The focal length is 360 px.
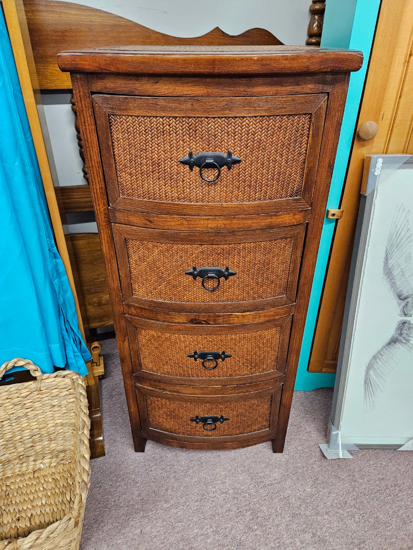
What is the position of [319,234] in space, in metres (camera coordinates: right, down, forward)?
(0.26, -0.09, 0.83)

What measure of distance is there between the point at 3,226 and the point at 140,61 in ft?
1.77

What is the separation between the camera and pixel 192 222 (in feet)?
2.54

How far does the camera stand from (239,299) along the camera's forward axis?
886 millimetres

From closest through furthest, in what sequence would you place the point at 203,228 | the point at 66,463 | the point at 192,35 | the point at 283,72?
the point at 283,72 < the point at 203,228 < the point at 66,463 < the point at 192,35

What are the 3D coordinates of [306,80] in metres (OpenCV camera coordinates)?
(0.18, -0.36, 0.67)

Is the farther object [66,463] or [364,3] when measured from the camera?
[66,463]

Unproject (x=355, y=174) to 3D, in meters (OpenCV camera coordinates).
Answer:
(0.43, -0.29, 1.05)

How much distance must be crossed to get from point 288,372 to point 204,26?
1.14 metres

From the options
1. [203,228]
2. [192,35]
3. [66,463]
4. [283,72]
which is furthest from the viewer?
[192,35]

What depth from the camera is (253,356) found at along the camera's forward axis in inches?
38.5

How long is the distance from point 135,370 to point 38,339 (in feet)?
0.99

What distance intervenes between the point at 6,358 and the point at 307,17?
1498 mm

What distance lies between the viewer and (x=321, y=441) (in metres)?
1.27

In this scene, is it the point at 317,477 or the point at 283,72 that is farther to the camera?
the point at 317,477

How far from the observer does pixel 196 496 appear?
3.66 ft

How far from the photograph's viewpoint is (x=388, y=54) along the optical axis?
0.90 meters

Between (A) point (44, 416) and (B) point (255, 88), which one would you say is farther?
(A) point (44, 416)

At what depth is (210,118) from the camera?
2.24 ft

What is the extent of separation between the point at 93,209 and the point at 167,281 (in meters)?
0.69

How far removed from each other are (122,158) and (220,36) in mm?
768

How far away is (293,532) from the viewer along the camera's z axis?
3.38 ft

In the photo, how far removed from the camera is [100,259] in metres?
1.43
